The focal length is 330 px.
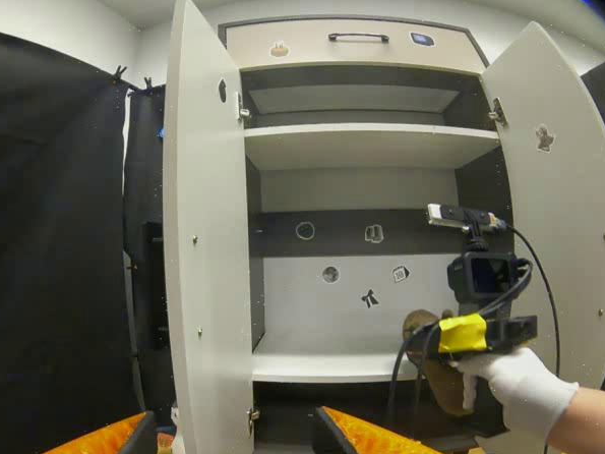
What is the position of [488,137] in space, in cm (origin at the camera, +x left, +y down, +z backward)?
(-35.2, -19.7, -51.7)

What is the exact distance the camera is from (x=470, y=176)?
685 millimetres

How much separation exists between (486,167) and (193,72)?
578mm

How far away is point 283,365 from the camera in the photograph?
51.1cm

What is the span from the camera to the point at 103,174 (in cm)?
95.1

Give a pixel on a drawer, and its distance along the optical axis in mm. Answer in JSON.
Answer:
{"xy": [357, 40], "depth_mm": 547}

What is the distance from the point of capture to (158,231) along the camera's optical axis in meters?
1.064

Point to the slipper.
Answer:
[434,360]

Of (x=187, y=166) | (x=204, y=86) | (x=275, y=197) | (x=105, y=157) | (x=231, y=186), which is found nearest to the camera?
(x=187, y=166)

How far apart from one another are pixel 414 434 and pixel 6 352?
37.74 inches

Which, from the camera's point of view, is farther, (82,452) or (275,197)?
(275,197)

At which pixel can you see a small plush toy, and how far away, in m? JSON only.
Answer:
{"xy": [176, 445], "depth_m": 0.480}

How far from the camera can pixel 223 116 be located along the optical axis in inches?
16.03

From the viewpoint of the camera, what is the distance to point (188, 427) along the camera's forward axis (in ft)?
0.742

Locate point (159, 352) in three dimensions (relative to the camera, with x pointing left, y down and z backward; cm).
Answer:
(51.2, 51.5, -101.4)

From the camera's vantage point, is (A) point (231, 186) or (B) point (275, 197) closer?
(A) point (231, 186)

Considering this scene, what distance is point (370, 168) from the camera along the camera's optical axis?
0.785 meters

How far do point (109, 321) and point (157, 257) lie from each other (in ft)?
1.013

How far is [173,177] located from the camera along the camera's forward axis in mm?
252

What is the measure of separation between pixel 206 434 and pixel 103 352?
2.700ft
